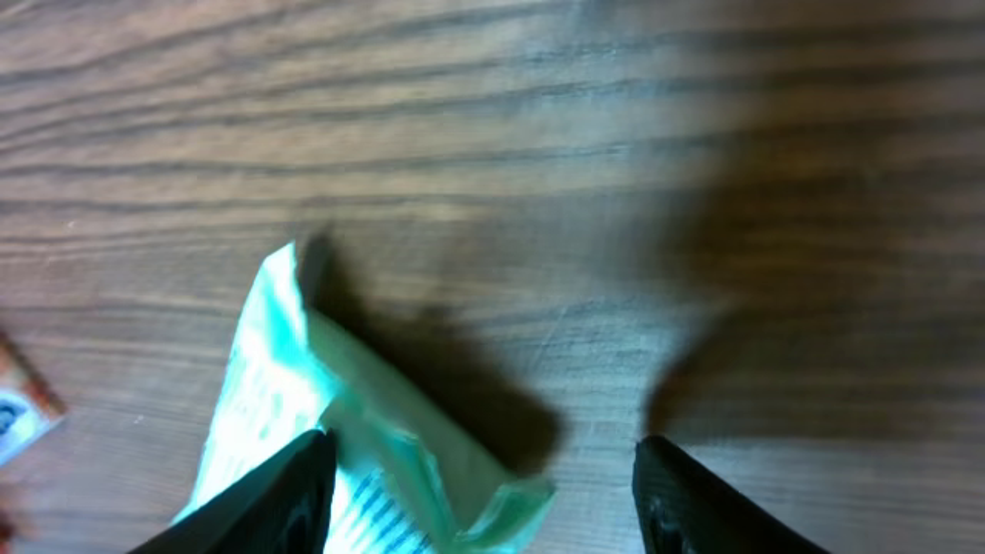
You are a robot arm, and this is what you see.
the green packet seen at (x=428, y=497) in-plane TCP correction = Left by 1.2 centimetres, down by 1.0 centimetres.
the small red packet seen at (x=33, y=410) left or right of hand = Left.
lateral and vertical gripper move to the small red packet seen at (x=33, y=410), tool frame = Left by 16.1 centimetres, down by 4.5 centimetres.
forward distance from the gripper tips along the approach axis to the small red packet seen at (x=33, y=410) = 6.6 centimetres.
